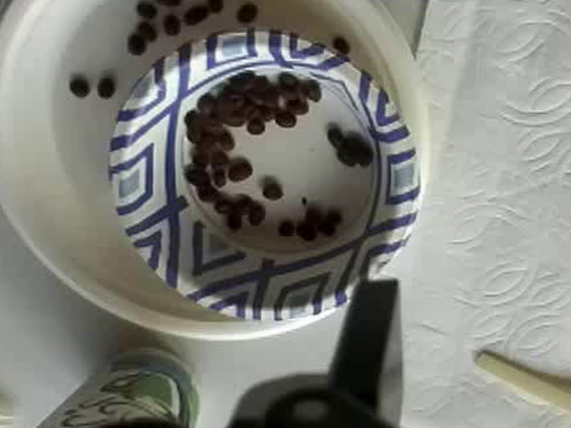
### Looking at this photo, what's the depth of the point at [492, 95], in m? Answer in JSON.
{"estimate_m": 0.480}

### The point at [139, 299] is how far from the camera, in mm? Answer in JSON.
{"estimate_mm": 544}

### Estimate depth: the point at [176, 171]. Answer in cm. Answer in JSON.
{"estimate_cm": 52.3}

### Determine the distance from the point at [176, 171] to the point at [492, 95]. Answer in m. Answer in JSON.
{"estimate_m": 0.169}

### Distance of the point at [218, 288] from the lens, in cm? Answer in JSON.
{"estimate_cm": 51.8}

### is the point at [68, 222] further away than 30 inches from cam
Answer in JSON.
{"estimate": false}

